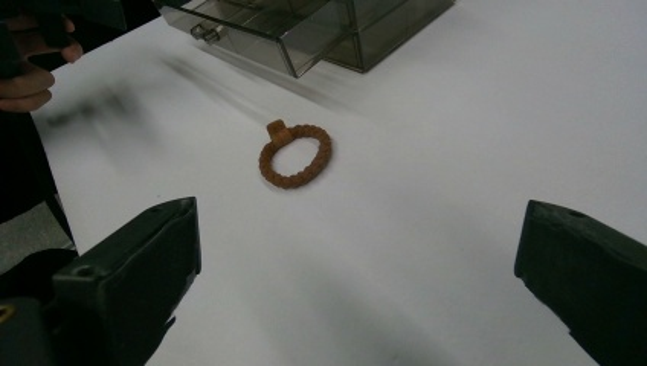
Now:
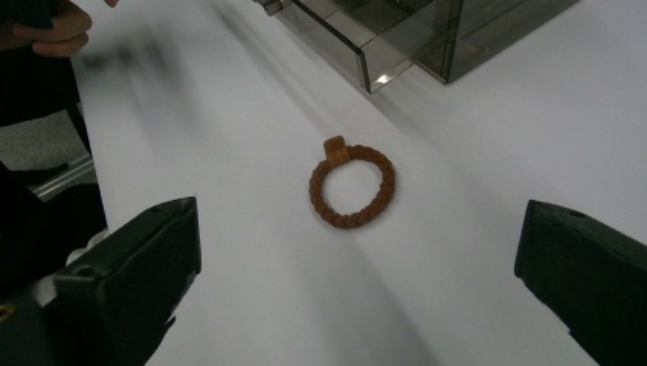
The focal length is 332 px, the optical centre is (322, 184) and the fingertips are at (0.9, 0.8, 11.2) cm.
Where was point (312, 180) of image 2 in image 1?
[260, 158]
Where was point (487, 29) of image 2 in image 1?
[383, 26]
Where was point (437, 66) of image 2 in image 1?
[352, 61]
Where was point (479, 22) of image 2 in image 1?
[374, 16]
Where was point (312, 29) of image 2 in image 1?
[246, 49]
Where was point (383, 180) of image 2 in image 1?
[320, 143]
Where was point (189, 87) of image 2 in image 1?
[149, 118]
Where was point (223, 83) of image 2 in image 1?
[178, 110]
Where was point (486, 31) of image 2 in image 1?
[382, 27]
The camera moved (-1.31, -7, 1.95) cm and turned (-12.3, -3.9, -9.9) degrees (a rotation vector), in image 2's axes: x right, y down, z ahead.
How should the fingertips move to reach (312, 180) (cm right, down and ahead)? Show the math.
Same point in image 1: (260, 158)
Lens distortion: small
Corrected for the turn = (260, 158) rotated by (12.3, 3.9, 9.9) degrees = (293, 76)
Shift in y = 76 - 180 = -104 px
Pixels from centre = 76 - 184 = -108 px
Depth = (focal length * move down - pixels from centre * move ahead) / shift = (332 * (-7) - (-108) * 1.95) / (-104) = (-2324 - (-210.6)) / (-104) = -2113.4 / (-104) = 20.3 cm
Right of the camera = (x - centre x) * depth / focal length = (312 - 322) * 20.3 / 332 = -0.6 cm
Down from the camera = (y - centre y) * depth / focal length = (180 - 184) * 20.3 / 332 = -0.2 cm
Offset = (right, down, depth) - fingertips = (-0.6, -0.2, 20.3) - (0.9, 0.8, 11.2) = (-1.5, -1.0, 9.1) cm
Is that point where the fingertips would close? no
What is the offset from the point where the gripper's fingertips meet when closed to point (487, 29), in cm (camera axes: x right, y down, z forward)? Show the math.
Same point in image 1: (383, 26)
Lens distortion: small
Corrected for the turn = (383, 26) rotated by (12.3, 3.9, 9.9) degrees = (454, -59)
Shift in y = -59 - 29 = -88 px
Pixels from centre = -59 - 184 = -243 px
Depth = (focal length * move down - pixels from centre * move ahead) / shift = (332 * (-7) - (-243) * 1.95) / (-88) = (-2324 - (-473.85)) / (-88) = -1850.15 / (-88) = 21.0 cm
Right of the camera ~ 10.6 cm
Down from the camera ~ -9.9 cm
Offset = (right, down, depth) - fingertips = (10.6, -9.9, 21.0) - (0.9, 0.8, 11.2) = (9.7, -10.7, 9.8) cm
Is that point where the fingertips would close? no
